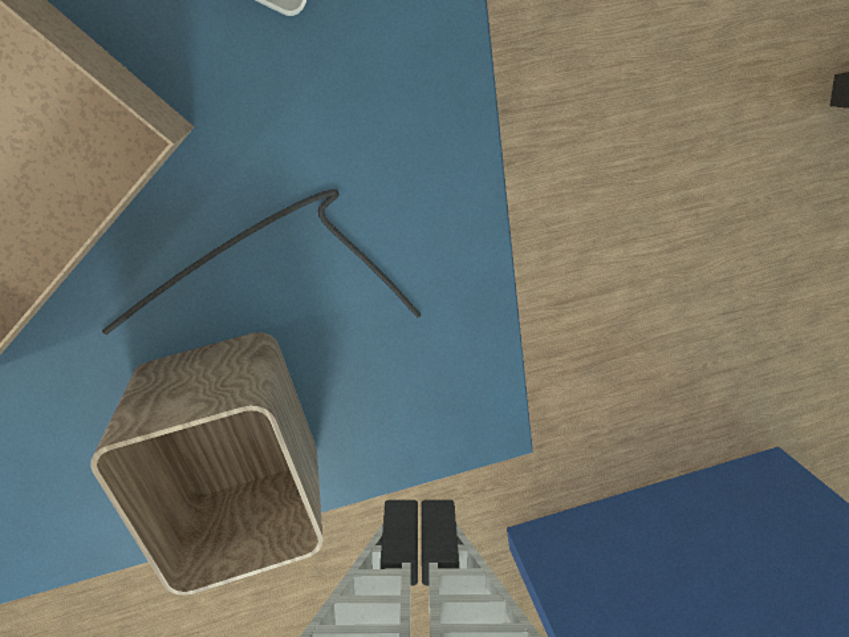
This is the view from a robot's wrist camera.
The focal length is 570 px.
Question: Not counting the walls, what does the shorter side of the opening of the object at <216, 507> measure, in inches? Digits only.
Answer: 4.2

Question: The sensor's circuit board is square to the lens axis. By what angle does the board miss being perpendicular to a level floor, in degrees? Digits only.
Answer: 62

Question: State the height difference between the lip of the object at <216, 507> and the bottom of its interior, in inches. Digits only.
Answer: 3.9

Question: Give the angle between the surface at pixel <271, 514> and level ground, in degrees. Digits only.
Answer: 90

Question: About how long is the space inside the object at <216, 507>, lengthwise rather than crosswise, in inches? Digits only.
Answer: 5.2

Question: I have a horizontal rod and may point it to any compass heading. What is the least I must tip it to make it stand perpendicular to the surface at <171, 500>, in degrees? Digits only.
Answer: 0

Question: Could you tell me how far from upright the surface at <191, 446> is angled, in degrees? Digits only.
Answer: 90

